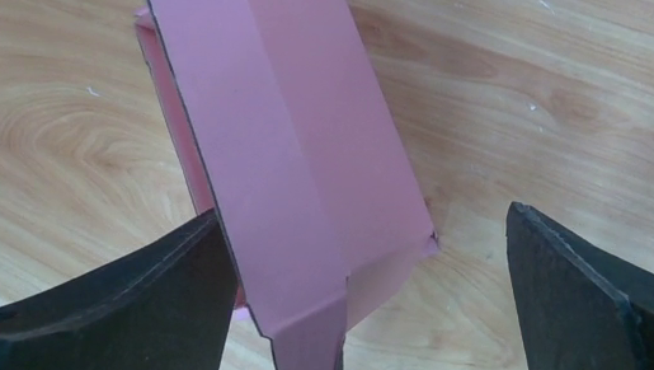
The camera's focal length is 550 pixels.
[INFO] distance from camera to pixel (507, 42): 0.204 m
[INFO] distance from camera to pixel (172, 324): 0.104 m
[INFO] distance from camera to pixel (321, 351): 0.121 m
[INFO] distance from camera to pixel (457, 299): 0.210 m
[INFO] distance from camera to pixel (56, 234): 0.260 m
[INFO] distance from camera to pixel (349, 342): 0.222 m
